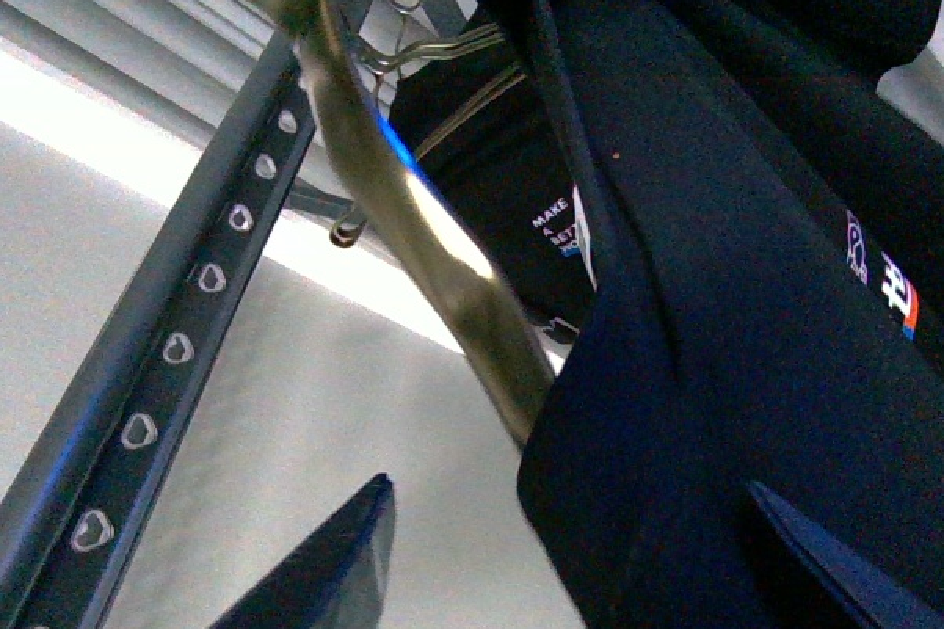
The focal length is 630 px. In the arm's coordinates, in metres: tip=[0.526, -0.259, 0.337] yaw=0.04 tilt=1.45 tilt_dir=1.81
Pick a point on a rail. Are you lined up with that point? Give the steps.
Rail: at (143, 419)
Spot straight below the gripper: (564, 492)
Gap right in the picture ≈ -0.269 m
Gap up in the picture ≈ 0.185 m
Picture right, in the arm's axes = (cos(yaw), sin(yaw)) = (cos(0.04), sin(0.04)) = (0.999, 0.040)
Picture up, in the arm's axes = (-sin(yaw), cos(yaw)) = (-0.040, 0.999)
Move = gap right × picture right + gap up × picture up = -0.269 × (0.999, 0.040) + 0.185 × (-0.040, 0.999) = (-0.276, 0.174) m
Goal = tip + move = (0.526, -0.259) + (-0.276, 0.174) = (0.250, -0.085) m
Length of the move = √((-0.276)² + 0.174²) = 0.326 m
Lined up (within 0.02 m)? 0.326 ≥ 0.02, so no
